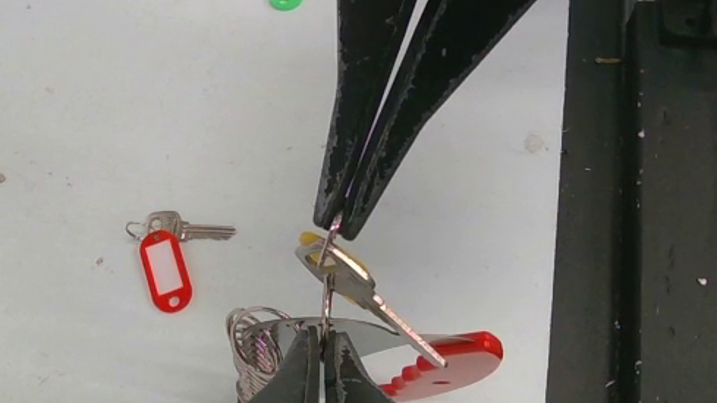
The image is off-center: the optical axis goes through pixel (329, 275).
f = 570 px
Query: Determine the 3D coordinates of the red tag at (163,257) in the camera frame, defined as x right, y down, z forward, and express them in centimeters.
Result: (-9.2, -1.0, 31.7)
